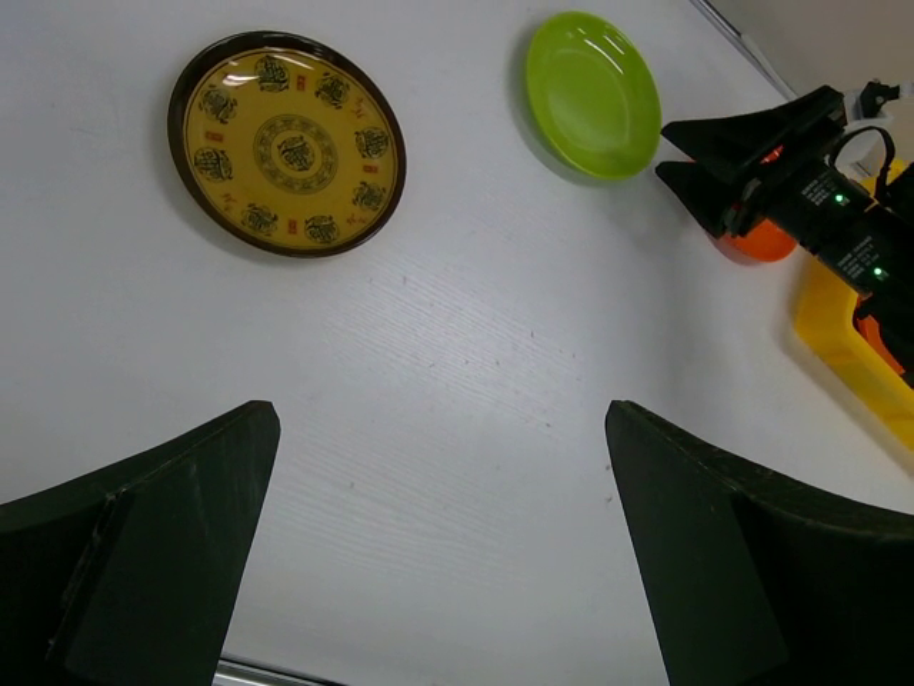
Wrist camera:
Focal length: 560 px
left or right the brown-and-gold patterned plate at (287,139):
left
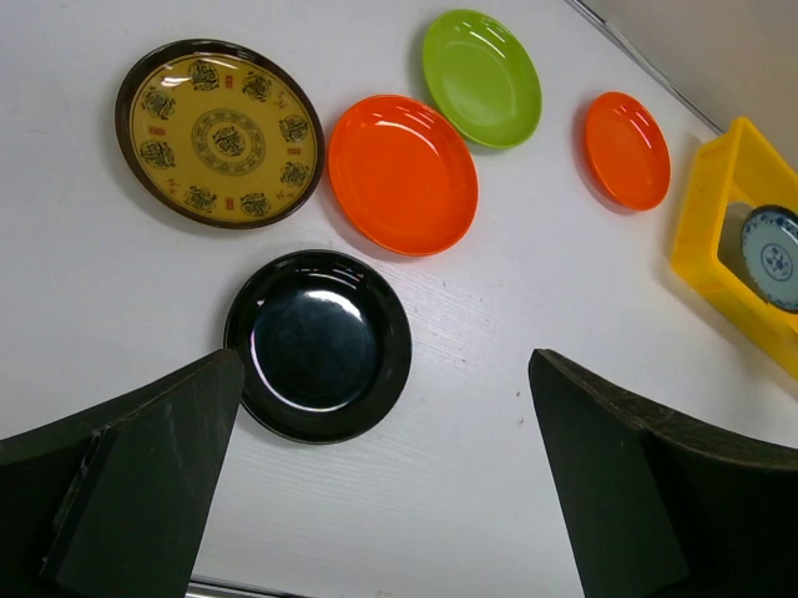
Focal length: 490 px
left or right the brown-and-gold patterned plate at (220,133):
left
